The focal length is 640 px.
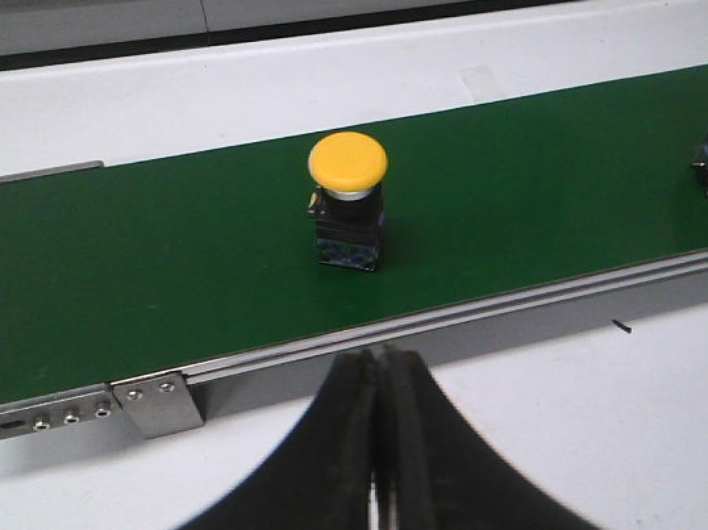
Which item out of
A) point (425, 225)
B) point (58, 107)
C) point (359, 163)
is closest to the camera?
point (359, 163)

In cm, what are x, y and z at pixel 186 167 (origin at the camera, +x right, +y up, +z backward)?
(-10.5, 6.1, -40.8)

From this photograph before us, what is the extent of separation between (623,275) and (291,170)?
20.8cm

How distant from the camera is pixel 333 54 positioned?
0.581m

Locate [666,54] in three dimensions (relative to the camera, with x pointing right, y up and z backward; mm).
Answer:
(287, 193, -582)

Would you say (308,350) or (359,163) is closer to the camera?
(359,163)

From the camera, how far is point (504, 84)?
559mm

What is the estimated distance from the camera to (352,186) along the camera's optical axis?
302mm

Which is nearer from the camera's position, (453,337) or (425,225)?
(425,225)

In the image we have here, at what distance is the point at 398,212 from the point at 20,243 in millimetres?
216

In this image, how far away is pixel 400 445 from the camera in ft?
0.285

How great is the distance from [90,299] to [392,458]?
300mm

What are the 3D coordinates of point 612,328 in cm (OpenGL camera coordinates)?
(16.9, -4.1, -41.9)

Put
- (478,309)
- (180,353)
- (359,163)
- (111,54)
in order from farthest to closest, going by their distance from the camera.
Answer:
(111,54)
(478,309)
(180,353)
(359,163)

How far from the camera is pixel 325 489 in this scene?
0.073 m

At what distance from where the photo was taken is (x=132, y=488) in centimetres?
36.5

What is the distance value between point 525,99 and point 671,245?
0.470ft

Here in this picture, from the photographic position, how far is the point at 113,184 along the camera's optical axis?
0.400m

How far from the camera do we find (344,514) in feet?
0.227

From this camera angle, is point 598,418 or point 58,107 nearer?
point 598,418

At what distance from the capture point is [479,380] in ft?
1.311

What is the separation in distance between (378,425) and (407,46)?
53.4cm
